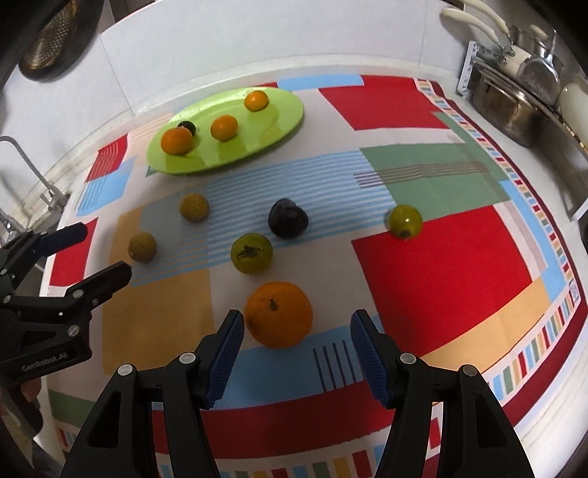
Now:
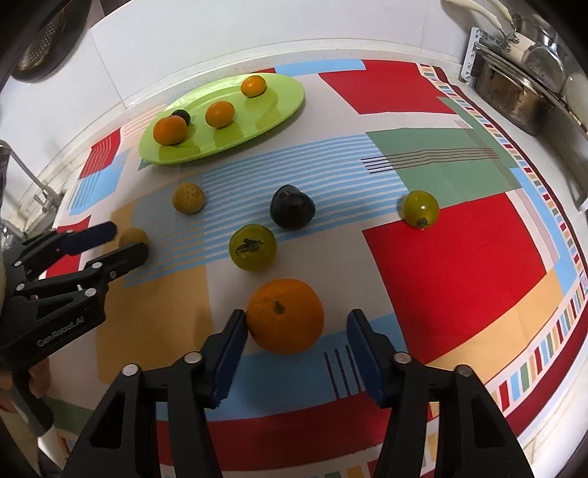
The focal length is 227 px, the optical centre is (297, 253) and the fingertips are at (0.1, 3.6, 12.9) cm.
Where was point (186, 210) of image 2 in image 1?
[191, 218]
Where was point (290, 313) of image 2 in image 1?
[282, 311]
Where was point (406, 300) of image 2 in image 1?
[390, 304]
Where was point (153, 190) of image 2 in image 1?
[160, 198]
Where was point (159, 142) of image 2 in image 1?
[166, 151]
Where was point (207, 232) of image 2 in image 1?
[210, 239]
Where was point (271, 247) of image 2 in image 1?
[268, 253]
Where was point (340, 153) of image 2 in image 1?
[335, 168]
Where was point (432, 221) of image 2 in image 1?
[415, 233]
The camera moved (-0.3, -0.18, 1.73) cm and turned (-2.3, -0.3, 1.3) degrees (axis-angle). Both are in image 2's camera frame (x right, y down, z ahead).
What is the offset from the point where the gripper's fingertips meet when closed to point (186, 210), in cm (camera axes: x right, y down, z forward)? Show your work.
Same point in image 1: (191, 218)
Lens distortion: too large to triangulate
Estimated depth ~ 16.2 cm
Right of the camera ~ -8.8 cm
Down from the camera ~ -3.4 cm
Offset = (right, down, depth) - fingertips = (-8.8, -3.4, 16.2) - (0.1, 3.6, 12.9) = (-8.9, -7.0, 3.3) cm
If I closed now, would that point be between the fingertips? no
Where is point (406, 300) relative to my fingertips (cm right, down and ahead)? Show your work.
Same point in image 1: (390, 304)
Lens distortion: too large to triangulate
Estimated depth ~ 12.9 cm
Right of the camera ~ 6.9 cm
Down from the camera ~ 3.0 cm
Offset = (right, down, depth) - fingertips = (6.9, 3.0, 12.9) - (0.1, 3.6, 12.9) = (6.8, -0.6, 0.0) cm
If I closed now, would that point be between the fingertips? no
